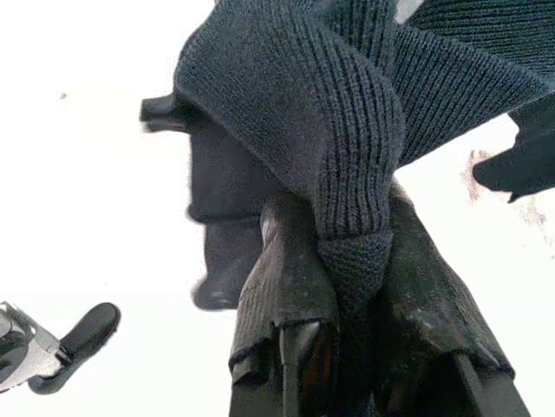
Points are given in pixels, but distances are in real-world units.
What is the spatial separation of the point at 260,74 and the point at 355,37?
1.9cm

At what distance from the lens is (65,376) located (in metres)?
0.591

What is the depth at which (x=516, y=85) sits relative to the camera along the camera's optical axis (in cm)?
7.1

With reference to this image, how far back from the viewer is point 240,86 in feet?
0.247

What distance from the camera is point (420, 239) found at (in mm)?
64

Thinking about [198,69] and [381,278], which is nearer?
[381,278]

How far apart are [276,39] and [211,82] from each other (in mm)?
22

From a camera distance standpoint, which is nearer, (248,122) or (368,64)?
(368,64)

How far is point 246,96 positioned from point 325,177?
2.9cm

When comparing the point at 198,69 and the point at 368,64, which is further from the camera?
the point at 198,69

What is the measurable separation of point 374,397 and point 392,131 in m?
0.047

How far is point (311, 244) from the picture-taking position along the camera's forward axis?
0.062m

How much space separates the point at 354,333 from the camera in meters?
0.061

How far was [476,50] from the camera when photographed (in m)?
0.069

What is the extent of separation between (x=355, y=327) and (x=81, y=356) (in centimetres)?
71.6

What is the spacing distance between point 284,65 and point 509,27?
48 millimetres

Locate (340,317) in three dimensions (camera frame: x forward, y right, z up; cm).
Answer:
(6.0, 1.0, -1.9)

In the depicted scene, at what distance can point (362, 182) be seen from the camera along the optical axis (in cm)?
5.8

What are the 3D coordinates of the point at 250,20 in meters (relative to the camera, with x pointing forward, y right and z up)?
(0.066, -0.005, 0.034)

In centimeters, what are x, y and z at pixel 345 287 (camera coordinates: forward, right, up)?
(6.0, 1.1, -1.4)

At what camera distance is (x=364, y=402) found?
0.064 metres
